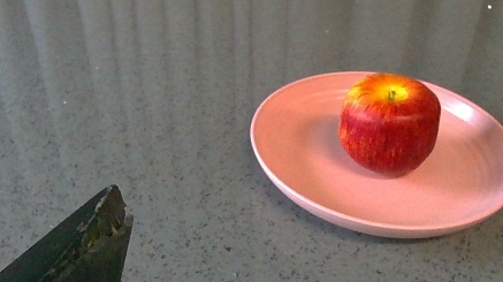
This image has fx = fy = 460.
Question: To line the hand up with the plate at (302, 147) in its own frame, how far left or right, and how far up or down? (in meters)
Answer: right by 0.019, down by 0.151

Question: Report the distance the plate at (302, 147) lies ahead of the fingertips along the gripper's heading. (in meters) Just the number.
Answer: 0.219

